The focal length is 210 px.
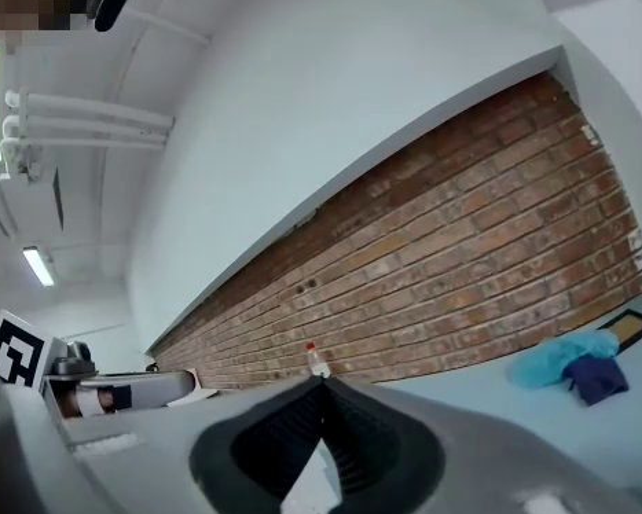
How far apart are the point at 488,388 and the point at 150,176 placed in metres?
2.726

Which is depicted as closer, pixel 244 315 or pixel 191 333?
pixel 244 315

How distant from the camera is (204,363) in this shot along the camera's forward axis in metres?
1.535

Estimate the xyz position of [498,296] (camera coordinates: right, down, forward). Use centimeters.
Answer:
(48.8, 9.9, 46.5)

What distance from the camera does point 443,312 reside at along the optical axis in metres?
0.552

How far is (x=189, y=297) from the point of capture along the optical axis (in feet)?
4.011

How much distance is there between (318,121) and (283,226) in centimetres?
37.0

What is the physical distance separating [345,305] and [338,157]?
49.3cm

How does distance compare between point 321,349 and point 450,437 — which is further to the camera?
point 321,349

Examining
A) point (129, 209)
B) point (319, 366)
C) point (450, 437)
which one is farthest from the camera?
point (129, 209)

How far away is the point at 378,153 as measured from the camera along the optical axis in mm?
539

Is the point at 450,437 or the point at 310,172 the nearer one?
the point at 450,437

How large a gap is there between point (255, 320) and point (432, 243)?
2.987 feet

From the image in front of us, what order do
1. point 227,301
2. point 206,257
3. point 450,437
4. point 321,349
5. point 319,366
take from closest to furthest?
point 450,437, point 319,366, point 321,349, point 206,257, point 227,301

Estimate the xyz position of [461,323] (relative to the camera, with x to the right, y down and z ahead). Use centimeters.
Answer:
(41.2, 18.9, 52.3)

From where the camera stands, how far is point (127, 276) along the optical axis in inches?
117.94

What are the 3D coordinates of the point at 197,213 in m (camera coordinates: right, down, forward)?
(-0.691, -0.252, 1.062)

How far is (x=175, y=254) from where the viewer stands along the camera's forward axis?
1.306 meters

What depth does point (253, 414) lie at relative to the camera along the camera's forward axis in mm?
62

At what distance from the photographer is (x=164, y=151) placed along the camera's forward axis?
1425 millimetres

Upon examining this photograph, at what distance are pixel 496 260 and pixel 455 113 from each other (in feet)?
1.352

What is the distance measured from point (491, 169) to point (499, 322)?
422 mm

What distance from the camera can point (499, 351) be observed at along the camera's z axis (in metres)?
0.455
